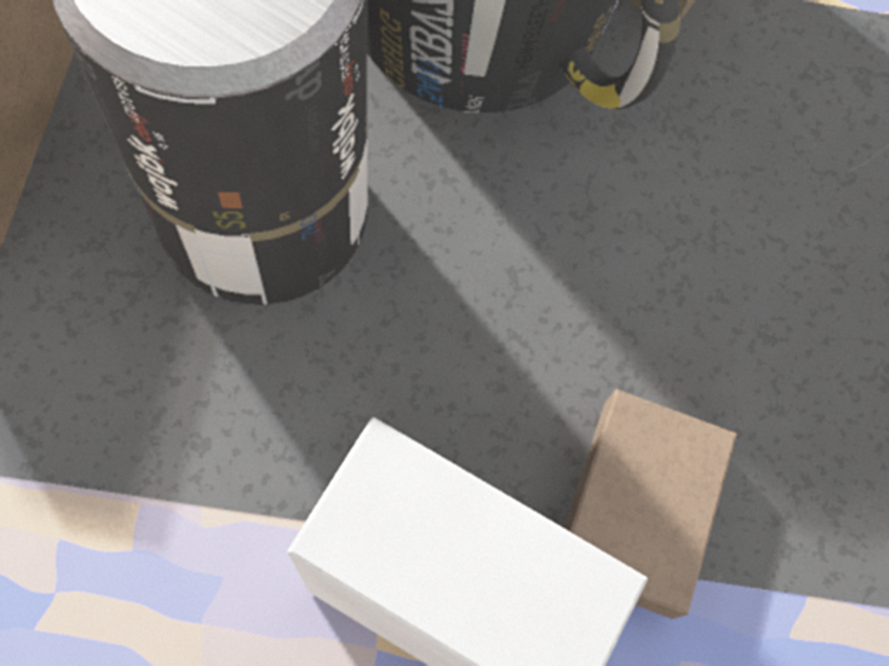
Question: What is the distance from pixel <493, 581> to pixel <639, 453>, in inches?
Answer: roughly 3.6 inches

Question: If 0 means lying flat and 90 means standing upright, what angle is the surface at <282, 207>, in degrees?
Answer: roughly 90 deg

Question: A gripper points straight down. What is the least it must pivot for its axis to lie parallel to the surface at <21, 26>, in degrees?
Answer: roughly 0 deg

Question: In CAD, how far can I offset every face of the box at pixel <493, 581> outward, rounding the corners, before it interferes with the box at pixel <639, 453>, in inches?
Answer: roughly 0.2 inches

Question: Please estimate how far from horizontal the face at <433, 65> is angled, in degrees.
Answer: roughly 86 deg

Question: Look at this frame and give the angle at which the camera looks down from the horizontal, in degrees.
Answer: roughly 70 deg

